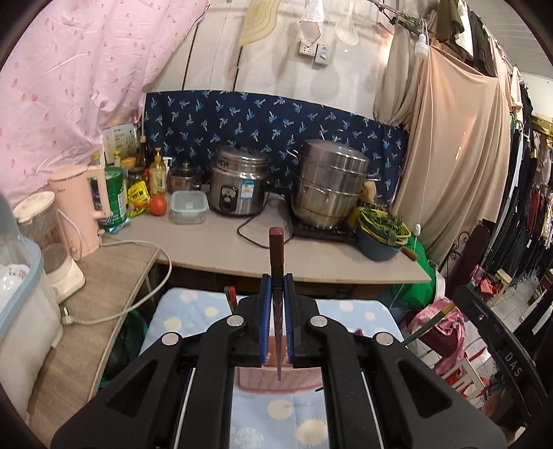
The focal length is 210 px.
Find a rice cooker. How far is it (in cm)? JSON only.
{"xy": [241, 172], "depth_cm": 77.7}
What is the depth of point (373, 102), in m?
1.017
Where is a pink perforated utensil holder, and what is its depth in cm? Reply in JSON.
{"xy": [262, 379], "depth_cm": 28.8}
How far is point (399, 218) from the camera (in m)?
0.704
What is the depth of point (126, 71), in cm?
53.6
